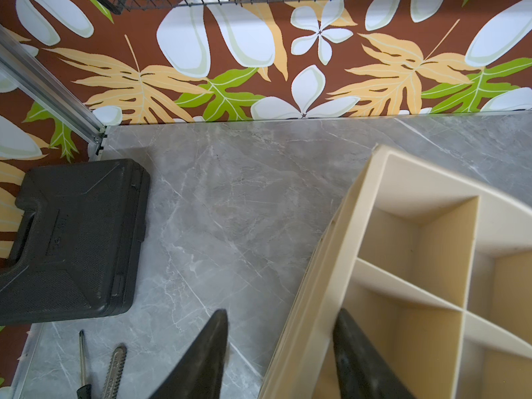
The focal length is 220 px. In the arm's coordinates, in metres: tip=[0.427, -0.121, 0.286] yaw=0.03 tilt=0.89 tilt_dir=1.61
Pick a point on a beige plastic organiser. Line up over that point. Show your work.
Beige plastic organiser: pixel (466, 287)
Going straight down, the gripper lands at: (282, 310)
Offset right in the picture ≈ 0.103 m
Offset up in the picture ≈ 0.014 m
Picture right, in the arm's axes = (cos(yaw), sin(yaw)) = (cos(0.03), sin(0.03)) = (1.000, 0.030)
Picture up, in the arm's axes = (-sin(yaw), cos(yaw)) = (-0.030, 1.000)
Move = offset right × picture right + offset up × picture up = 0.103 × (1.000, 0.030) + 0.014 × (-0.030, 1.000) = (0.103, 0.017) m
New position = tip + move = (0.427, -0.121) + (0.103, 0.017) = (0.530, -0.104) m
Distance to move = √(0.103² + 0.017²) = 0.104 m
Already lined up (within 0.02 m)? 0.104 ≥ 0.02, so no
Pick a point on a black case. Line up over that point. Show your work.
Black case: pixel (67, 277)
Going straight down, the gripper lands at: (282, 310)
Offset right in the picture ≈ -0.298 m
Offset up in the picture ≈ 0.041 m
Picture right, in the arm's axes = (cos(yaw), sin(yaw)) = (cos(0.03), sin(0.03)) = (1.000, 0.030)
Picture up, in the arm's axes = (-sin(yaw), cos(yaw)) = (-0.030, 1.000)
Move = offset right × picture right + offset up × picture up = -0.298 × (1.000, 0.030) + 0.041 × (-0.030, 1.000) = (-0.299, 0.032) m
New position = tip + move = (0.427, -0.121) + (-0.299, 0.032) = (0.128, -0.089) m
Distance to move = √((-0.299)² + 0.032²) = 0.301 m
Already lined up (within 0.02 m)? 0.301 ≥ 0.02, so no
